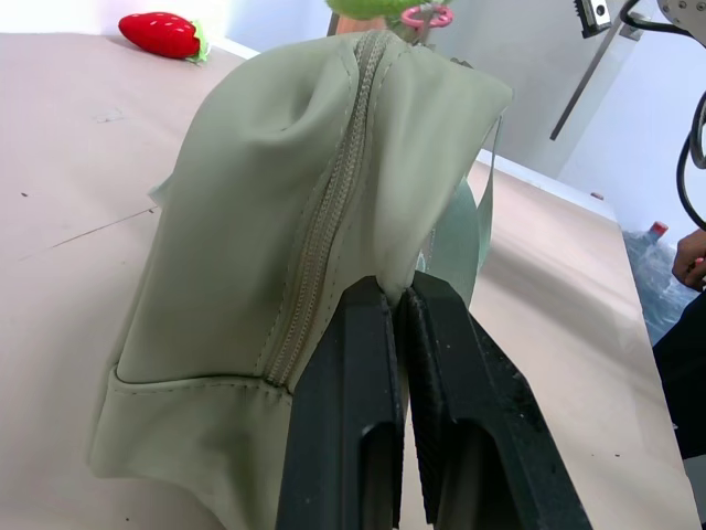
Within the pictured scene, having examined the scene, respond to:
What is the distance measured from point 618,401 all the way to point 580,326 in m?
0.079

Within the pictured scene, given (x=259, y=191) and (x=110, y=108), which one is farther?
(x=110, y=108)

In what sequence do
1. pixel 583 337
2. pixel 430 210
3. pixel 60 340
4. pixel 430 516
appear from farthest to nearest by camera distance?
pixel 583 337 → pixel 60 340 → pixel 430 210 → pixel 430 516

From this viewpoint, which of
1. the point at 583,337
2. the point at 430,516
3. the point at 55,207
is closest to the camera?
the point at 430,516

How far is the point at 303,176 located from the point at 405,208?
28 millimetres

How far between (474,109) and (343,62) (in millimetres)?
34

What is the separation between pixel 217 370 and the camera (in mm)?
113

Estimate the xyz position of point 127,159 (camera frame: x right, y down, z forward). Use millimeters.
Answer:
(-186, -86, 349)

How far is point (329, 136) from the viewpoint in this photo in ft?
0.338

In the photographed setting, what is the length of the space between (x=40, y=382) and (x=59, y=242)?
0.335ft

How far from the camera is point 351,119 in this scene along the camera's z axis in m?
0.104

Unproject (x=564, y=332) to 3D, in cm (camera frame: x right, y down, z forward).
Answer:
(16.4, 5.3, 34.1)

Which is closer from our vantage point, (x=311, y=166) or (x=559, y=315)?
(x=311, y=166)

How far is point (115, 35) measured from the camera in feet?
2.043

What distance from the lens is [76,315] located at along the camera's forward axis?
215mm

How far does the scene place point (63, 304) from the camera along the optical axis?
0.218 meters

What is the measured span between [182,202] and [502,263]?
1.157 feet

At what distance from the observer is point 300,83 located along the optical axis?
0.357 feet

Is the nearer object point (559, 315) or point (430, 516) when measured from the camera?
point (430, 516)

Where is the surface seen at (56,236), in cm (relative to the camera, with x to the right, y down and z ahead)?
(-17.8, -1.7, 25.4)

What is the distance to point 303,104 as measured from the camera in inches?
4.25

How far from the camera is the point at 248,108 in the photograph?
0.346ft

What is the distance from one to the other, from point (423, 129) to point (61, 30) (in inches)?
26.48
